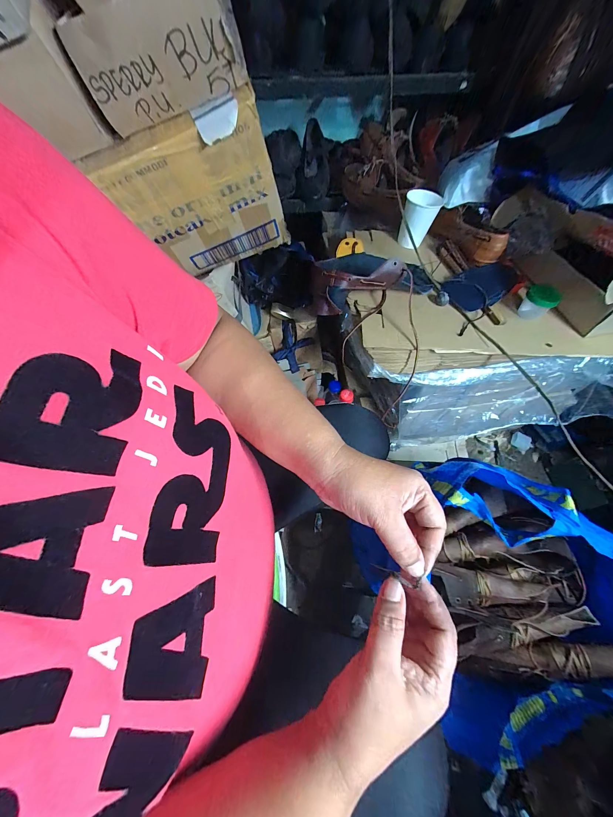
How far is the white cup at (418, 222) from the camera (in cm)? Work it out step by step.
Opposite edges: (424, 189), (412, 249)
Physical size ≈ 13.0 cm
Apparent size = √((424 − 412)² + (249 − 189)²) = 61 px
Focal length ≈ 280 px
Distance = focal length × physical size ÷ apparent size = 280 × 13.0 ÷ 61 = 59.7 cm
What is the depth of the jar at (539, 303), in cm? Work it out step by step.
Opposite edges: (521, 301), (560, 301)
Physical size ≈ 6.9 cm
Apparent size = 560 − 521 = 39 px
Distance = focal length × physical size ÷ apparent size = 280 × 6.9 ÷ 39 = 49.5 cm
